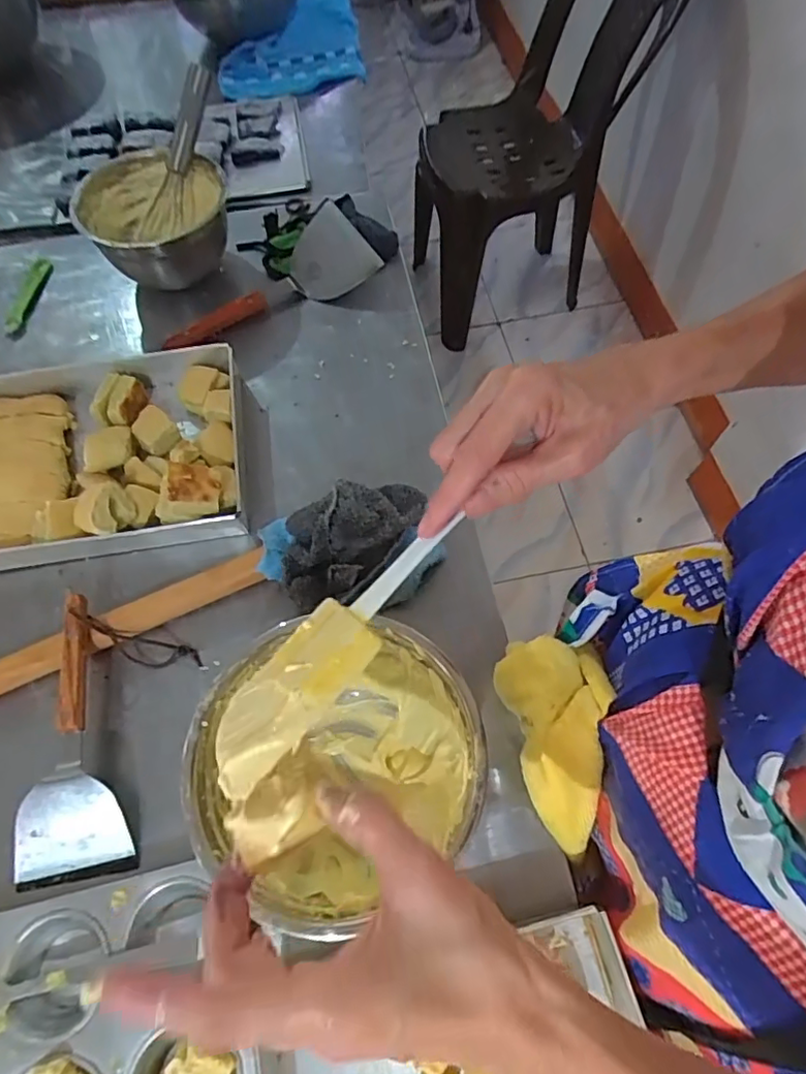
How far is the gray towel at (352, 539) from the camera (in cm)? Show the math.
Edges: (264, 547), (444, 547)
Actual size ≈ 16.2 cm
Size in the image = 444 - 264 = 180 px
Focal length ≈ 580 px
Depth = focal length × actual size / size in the image = 580 × 16.2 / 180 = 52.2 cm
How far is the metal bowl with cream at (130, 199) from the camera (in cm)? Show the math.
Edges: (70, 218), (227, 218)
Actual size ≈ 18.8 cm
Size in the image = 227 - 70 = 157 px
Depth = focal length × actual size / size in the image = 580 × 18.8 / 157 = 69.5 cm
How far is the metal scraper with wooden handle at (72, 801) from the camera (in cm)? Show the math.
Edges: (70, 593), (123, 871)
Actual size ≈ 22.8 cm
Size in the image = √((123 - 70)² + (871 - 593)²) = 283 px
Depth = focal length × actual size / size in the image = 580 × 22.8 / 283 = 46.7 cm
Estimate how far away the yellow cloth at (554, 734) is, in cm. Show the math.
Edges: (516, 642), (583, 855)
Actual size ≈ 15.8 cm
Size in the image = √((583 - 516)² + (855 - 642)²) = 223 px
Depth = focal length × actual size / size in the image = 580 × 15.8 / 223 = 41.1 cm
